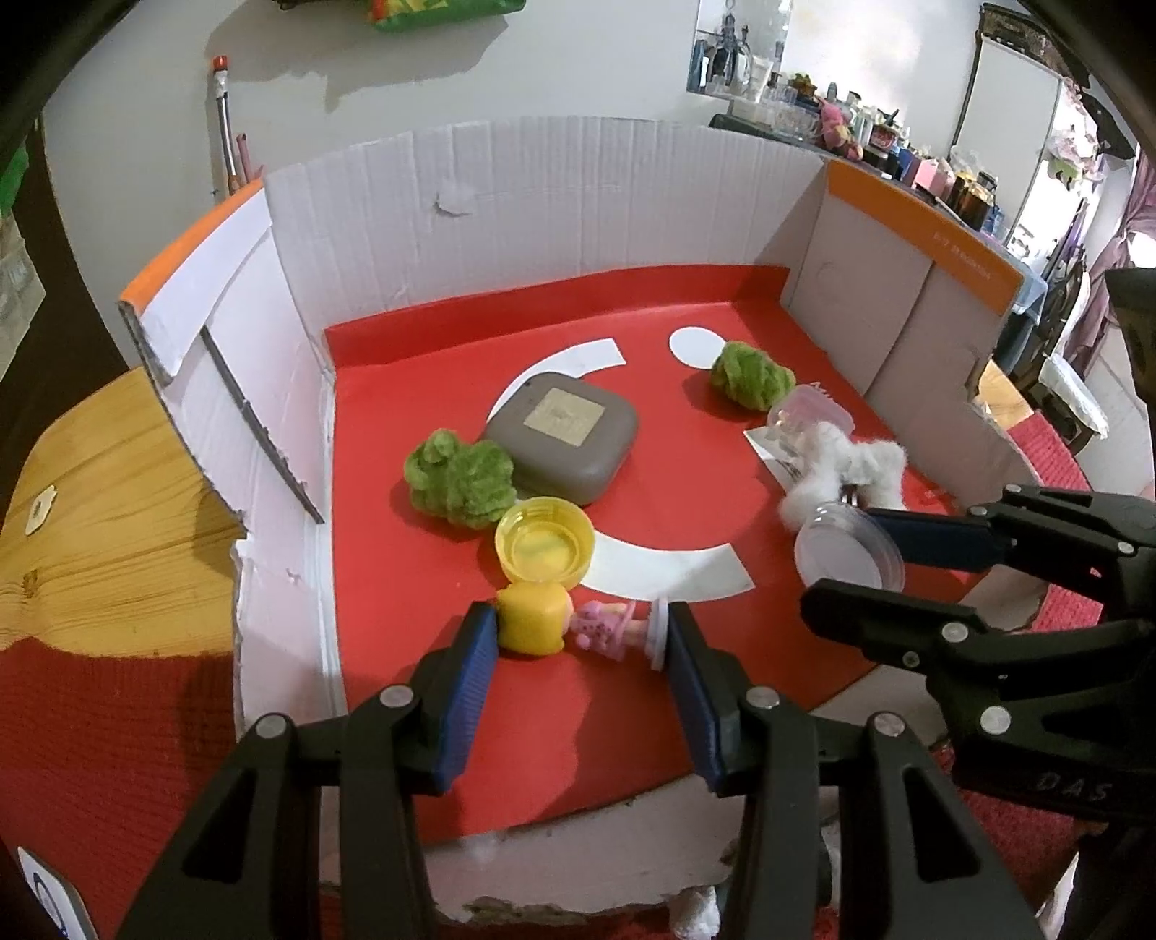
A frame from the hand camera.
Q1. right or left: where does the grey square case at pixel (x=564, y=433) have to go to get to the tub at pixel (x=845, y=557)?
A1. right

Q2. Horizontal direction for moving the small doll at pixel (x=531, y=621) to the tub at pixel (x=845, y=557)? (left/right)
A2. right

Q3. If the cardboard box at pixel (x=505, y=194) were slid to the tub at pixel (x=845, y=557), which way would it move in the image, down or up?
A3. down

